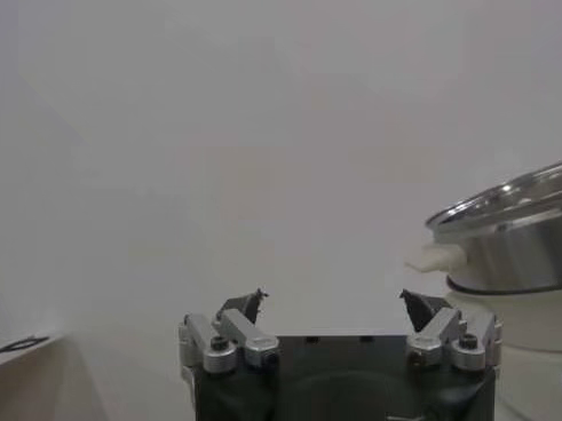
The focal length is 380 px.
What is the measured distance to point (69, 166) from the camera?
732mm

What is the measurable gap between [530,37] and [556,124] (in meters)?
0.145

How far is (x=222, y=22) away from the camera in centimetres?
65.6

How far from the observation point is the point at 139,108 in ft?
2.288

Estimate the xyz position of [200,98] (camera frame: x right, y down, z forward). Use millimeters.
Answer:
(-139, -196, 677)

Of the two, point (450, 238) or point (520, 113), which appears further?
point (520, 113)

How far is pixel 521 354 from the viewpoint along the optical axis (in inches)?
13.09

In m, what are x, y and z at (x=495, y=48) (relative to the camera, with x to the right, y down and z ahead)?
(0.346, -0.262, 0.577)

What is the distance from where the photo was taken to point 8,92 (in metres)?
0.734

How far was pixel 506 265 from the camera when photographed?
12.32 inches

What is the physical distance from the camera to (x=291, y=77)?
25.40 inches

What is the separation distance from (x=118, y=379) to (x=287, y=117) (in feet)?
1.986

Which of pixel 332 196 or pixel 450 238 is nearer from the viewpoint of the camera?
pixel 450 238

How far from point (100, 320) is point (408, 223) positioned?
612mm

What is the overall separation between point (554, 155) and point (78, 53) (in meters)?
0.840

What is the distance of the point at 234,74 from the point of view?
66.2 centimetres

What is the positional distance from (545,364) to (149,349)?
66.7 cm

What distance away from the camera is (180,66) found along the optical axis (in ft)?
2.220

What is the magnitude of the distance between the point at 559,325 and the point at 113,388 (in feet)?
2.560

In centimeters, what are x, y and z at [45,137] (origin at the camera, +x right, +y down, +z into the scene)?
(-43.5, -13.5, 73.3)
